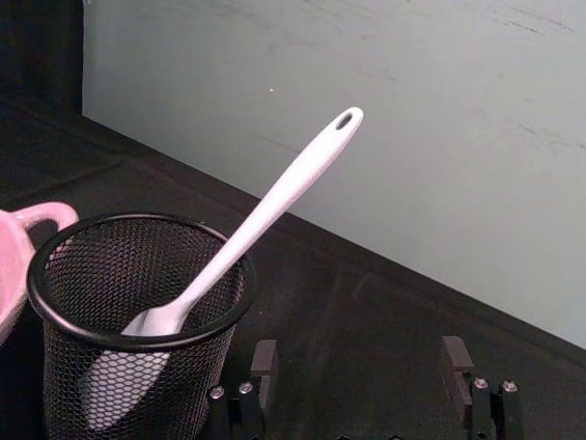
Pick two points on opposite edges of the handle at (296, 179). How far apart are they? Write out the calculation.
Real size ≈ 13.3 cm
Edge pixels: (178, 308), (360, 110)
Apparent size = sqrt((360 - 178)^2 + (308 - 110)^2) = 269 px
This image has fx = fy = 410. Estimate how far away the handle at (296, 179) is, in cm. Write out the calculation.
Depth = focal length * real size / apparent size = 410 * 13.3 / 269 = 20.3 cm
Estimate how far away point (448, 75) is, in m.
0.63
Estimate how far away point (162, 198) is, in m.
0.40
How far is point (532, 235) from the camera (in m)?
0.68
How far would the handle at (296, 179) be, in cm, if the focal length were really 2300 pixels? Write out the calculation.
Depth = focal length * real size / apparent size = 2300 * 13.3 / 269 = 113.7 cm
